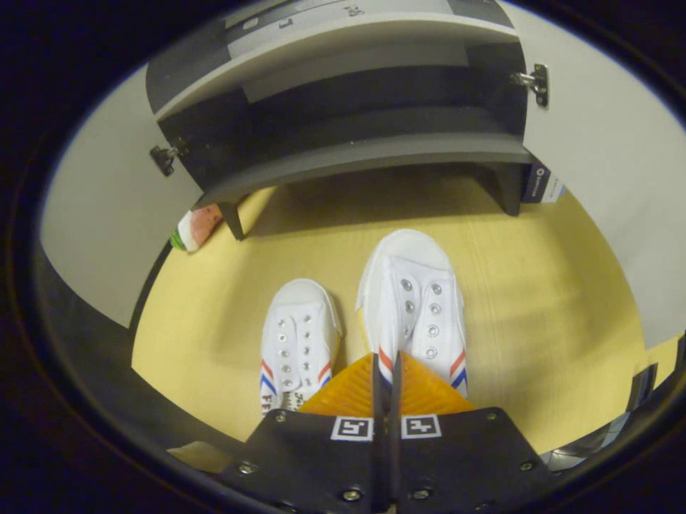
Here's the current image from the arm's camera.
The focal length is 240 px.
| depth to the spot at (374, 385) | 9.8 cm. |
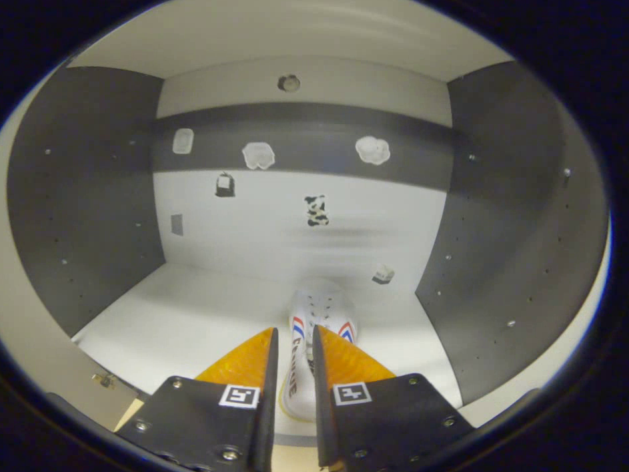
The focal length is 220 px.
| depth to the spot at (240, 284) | 32.9 cm. |
